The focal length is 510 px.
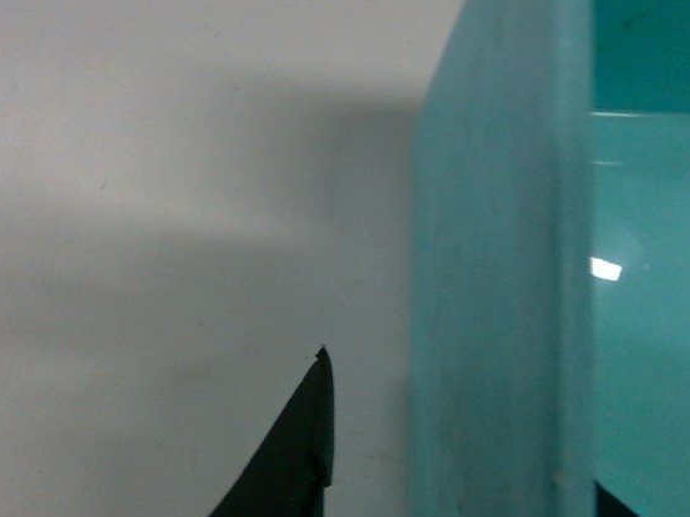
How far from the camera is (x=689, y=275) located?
0.471 ft

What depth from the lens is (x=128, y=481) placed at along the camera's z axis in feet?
0.43

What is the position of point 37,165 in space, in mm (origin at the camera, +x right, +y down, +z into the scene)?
(-88, -27, 144)

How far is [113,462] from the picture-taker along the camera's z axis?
0.429 feet

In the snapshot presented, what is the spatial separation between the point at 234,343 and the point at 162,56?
0.09 metres

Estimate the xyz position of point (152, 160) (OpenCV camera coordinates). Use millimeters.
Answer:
(-56, -29, 147)

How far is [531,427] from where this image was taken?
71mm

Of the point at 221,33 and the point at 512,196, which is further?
the point at 221,33

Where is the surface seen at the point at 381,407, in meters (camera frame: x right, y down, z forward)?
(0.010, 0.040, 0.134)

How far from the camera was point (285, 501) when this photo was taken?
64 millimetres

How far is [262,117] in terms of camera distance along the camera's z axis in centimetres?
15.1

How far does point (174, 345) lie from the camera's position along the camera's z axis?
0.450 feet

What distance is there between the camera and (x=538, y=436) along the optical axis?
0.229 ft

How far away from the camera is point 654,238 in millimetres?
144

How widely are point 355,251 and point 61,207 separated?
84mm

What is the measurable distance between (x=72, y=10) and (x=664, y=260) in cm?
18.9

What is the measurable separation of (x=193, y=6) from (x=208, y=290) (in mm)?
88

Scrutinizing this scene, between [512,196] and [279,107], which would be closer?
[512,196]

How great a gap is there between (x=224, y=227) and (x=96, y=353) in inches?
1.92

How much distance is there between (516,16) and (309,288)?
0.09 metres
